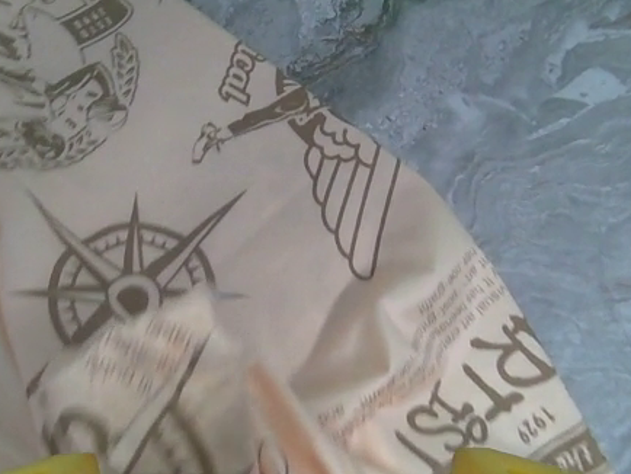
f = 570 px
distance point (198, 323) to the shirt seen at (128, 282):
121 mm
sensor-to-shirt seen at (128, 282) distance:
236 mm
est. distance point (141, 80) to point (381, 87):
117 mm
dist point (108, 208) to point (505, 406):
188 mm
